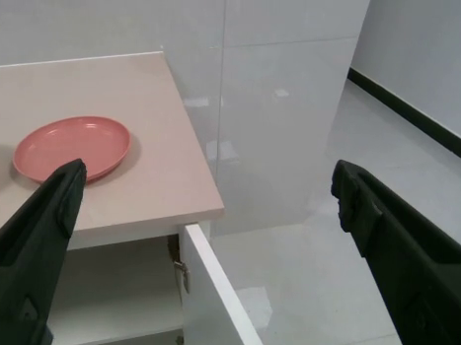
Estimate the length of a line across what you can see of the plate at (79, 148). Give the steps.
Physical size ≈ 16.6 cm
Opposite edges: (16, 150), (128, 147)
Apparent size = √((128 − 16)² + (150 − 147)²) = 112 px
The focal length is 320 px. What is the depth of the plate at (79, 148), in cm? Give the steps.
Distance from the camera = focal length × physical size ÷ apparent size = 320 × 16.6 ÷ 112 = 47.4 cm
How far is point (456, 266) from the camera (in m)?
0.072
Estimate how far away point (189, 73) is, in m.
0.918
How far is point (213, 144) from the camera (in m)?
1.105
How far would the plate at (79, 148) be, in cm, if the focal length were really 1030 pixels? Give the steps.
Distance from the camera = focal length × physical size ÷ apparent size = 1030 × 16.6 ÷ 112 = 152.7 cm
